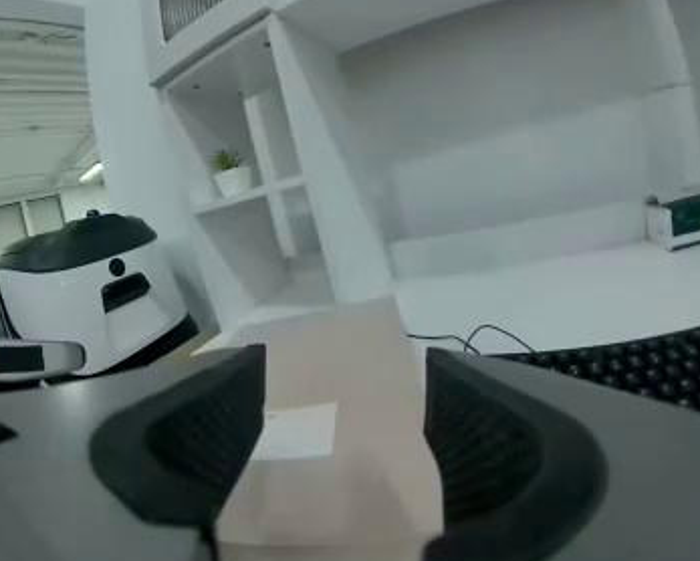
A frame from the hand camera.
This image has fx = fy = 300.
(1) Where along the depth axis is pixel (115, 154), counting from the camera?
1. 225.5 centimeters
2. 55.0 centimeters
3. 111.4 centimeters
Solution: 3
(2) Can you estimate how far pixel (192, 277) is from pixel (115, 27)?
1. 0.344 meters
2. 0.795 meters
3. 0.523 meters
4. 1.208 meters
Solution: 4
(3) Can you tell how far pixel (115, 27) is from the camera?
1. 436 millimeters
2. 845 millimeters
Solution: 2
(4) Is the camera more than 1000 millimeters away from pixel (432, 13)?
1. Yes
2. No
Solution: 2
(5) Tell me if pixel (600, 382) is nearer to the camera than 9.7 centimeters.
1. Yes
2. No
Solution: 2
